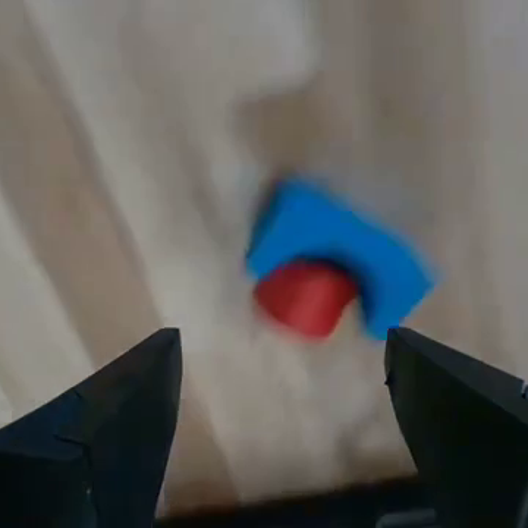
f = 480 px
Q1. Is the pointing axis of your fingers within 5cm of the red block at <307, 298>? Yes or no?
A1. yes

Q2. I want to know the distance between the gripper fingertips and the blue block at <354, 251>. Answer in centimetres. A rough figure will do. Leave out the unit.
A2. 7

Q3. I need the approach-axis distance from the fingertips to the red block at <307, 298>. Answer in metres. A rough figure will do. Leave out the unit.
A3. 0.07

